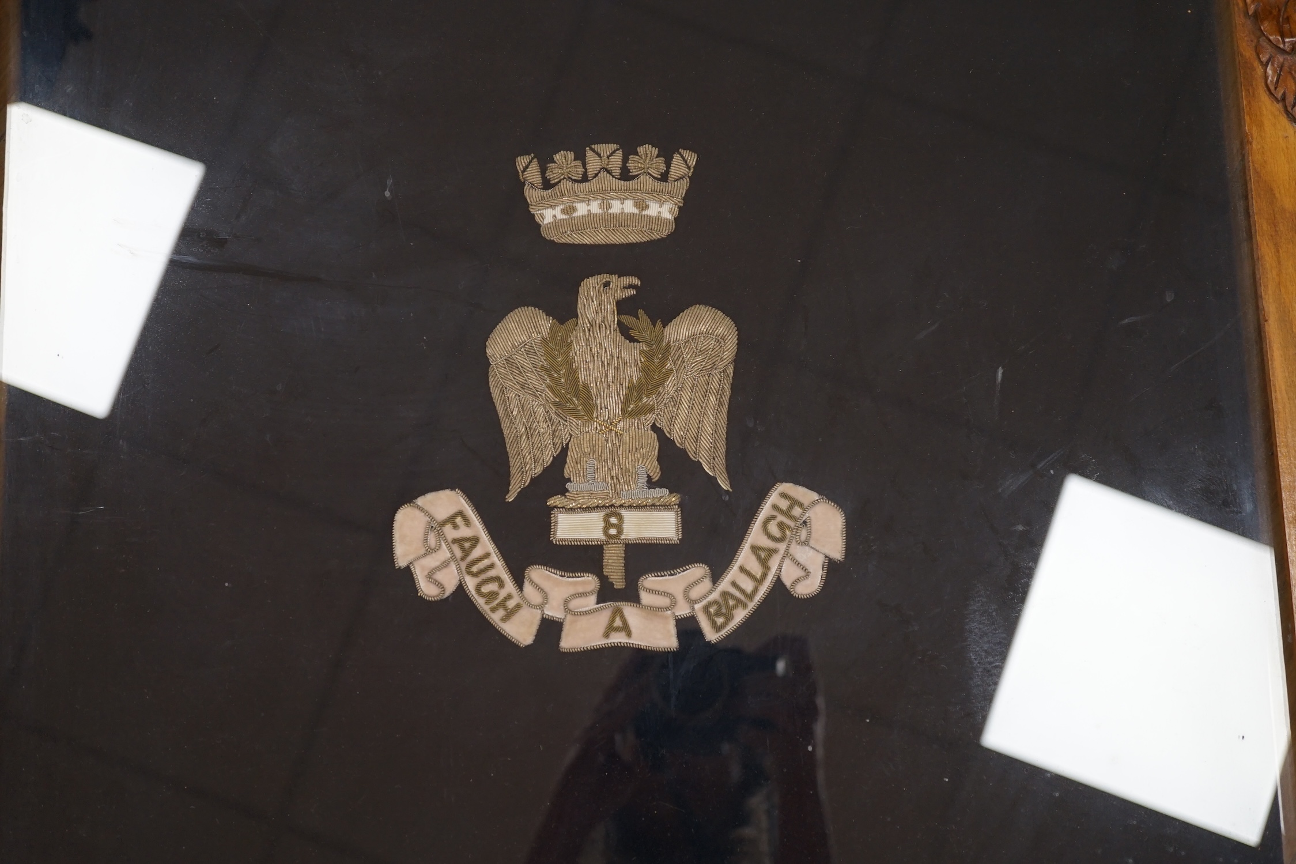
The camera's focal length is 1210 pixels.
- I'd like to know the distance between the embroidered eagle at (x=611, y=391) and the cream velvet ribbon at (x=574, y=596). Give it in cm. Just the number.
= 11.5
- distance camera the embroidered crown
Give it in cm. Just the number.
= 67.4
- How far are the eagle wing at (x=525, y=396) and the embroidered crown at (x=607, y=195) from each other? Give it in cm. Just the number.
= 12.2
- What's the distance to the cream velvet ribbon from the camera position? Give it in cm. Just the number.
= 66.6
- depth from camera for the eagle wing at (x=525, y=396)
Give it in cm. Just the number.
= 67.1
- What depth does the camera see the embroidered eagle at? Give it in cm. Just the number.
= 66.7
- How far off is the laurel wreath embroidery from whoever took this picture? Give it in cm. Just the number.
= 66.8
